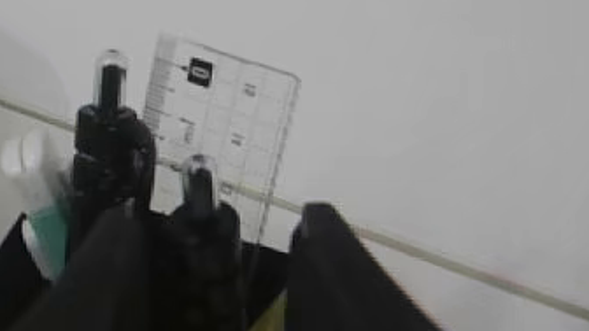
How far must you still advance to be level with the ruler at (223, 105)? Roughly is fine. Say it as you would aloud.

Four centimetres

